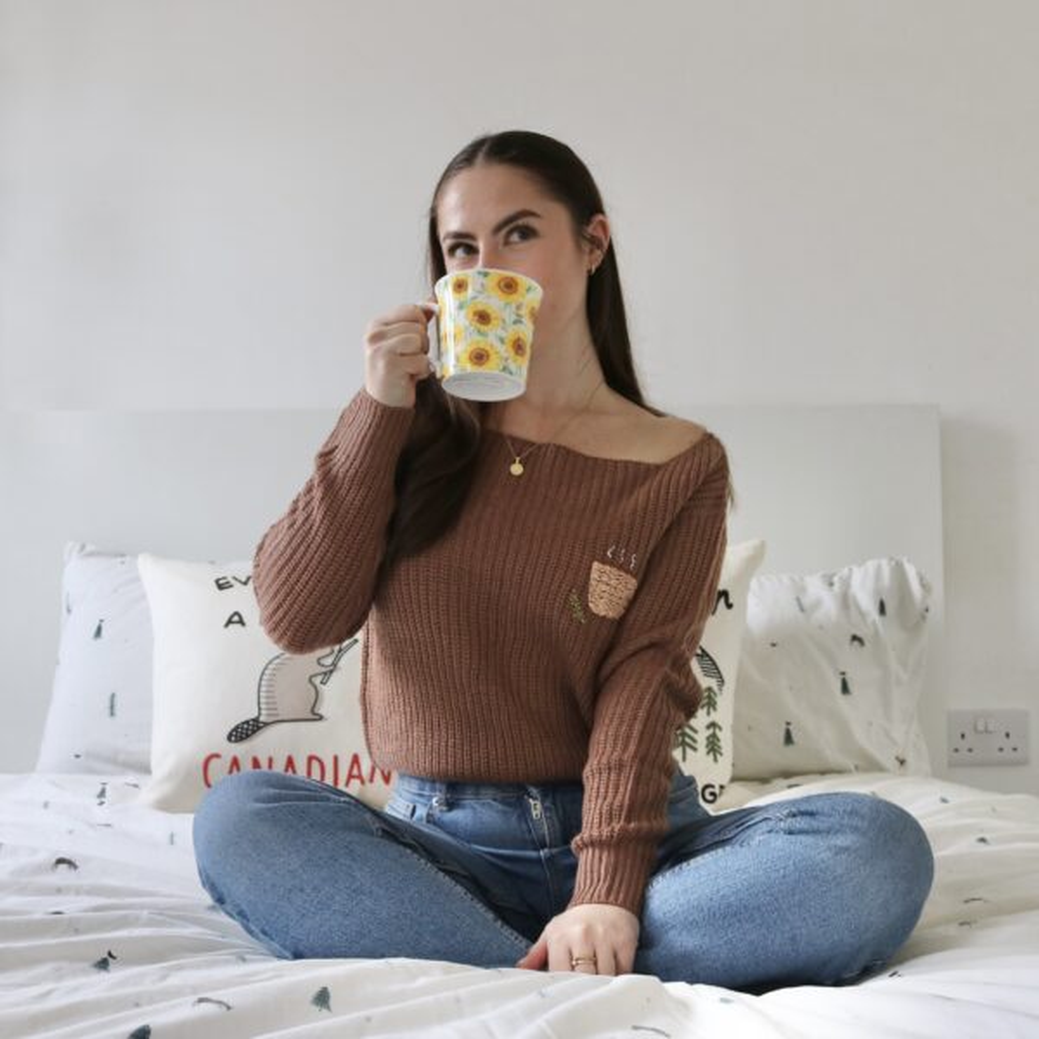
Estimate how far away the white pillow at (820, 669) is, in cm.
197.6
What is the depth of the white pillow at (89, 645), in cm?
195.6
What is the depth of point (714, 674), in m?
1.799
